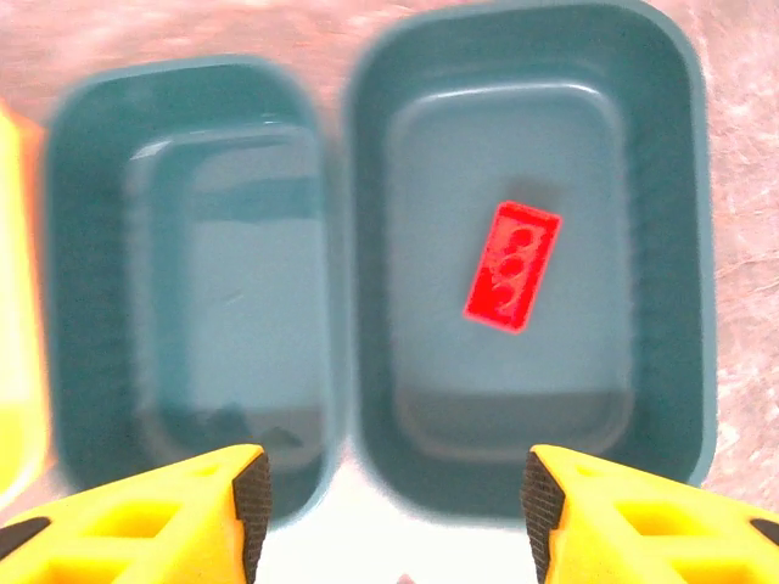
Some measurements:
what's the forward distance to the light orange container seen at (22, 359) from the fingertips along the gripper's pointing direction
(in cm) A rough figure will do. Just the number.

14

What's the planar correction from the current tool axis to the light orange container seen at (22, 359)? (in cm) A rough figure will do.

20 to the left, then 7 down

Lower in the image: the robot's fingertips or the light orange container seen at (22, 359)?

the robot's fingertips

